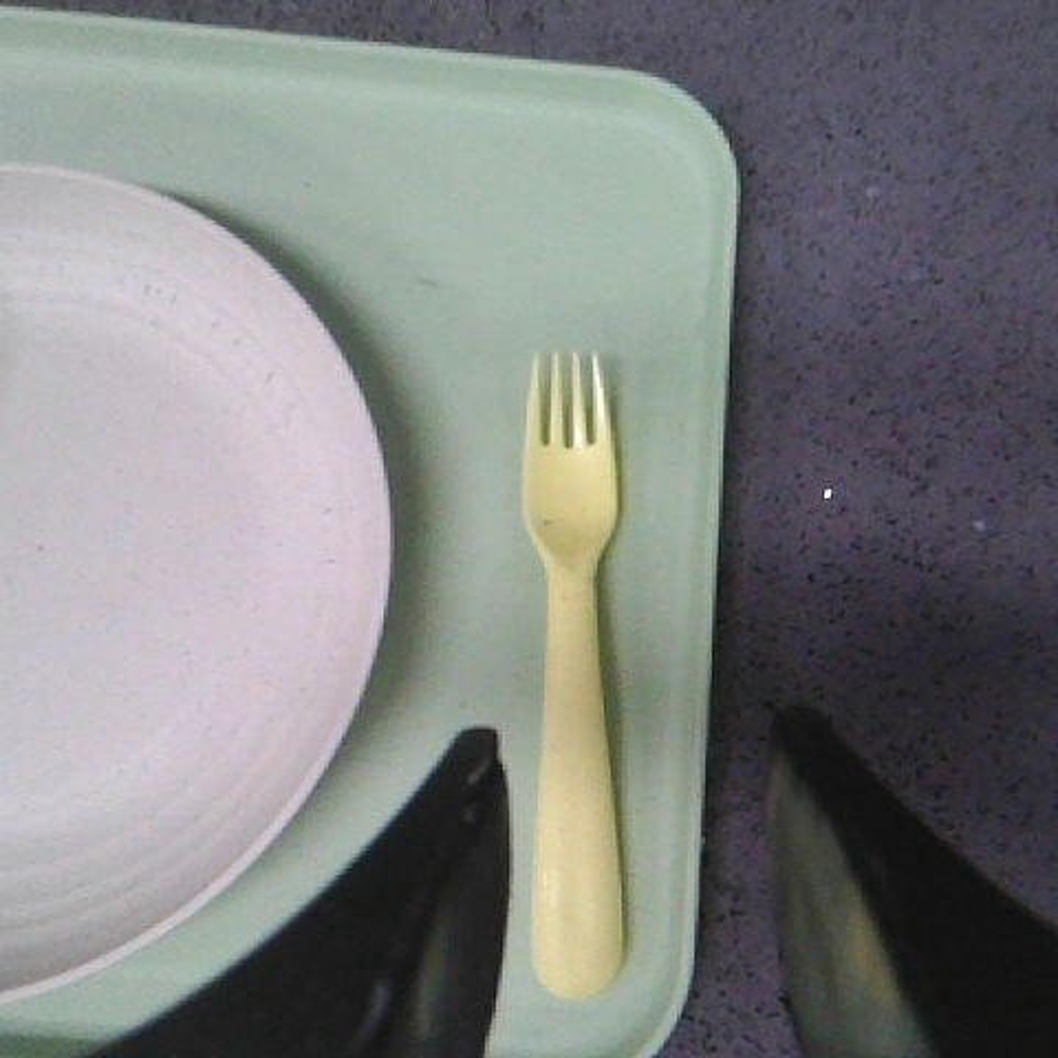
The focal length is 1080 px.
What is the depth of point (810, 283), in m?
0.309
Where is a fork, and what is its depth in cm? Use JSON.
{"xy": [569, 463], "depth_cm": 28.7}
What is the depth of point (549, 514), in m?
0.284
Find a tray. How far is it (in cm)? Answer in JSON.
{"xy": [474, 214], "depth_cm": 30.5}
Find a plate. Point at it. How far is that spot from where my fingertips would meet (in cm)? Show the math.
Where the fingertips would meet: at (655, 801), depth ≈ 11.7 cm
Plate: at (162, 508), depth ≈ 28.2 cm
Ahead = object depth - fingertip depth = 28.2 - 11.7 = 16.5 cm
Right of the fingertips ≈ -12.4 cm
Down from the fingertips ≈ -3.1 cm
Distance = √(ahead² + right² + down²) = √(16.5² + (-12.4)² + (-3.1)²) = 20.9 cm
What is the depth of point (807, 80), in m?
0.323
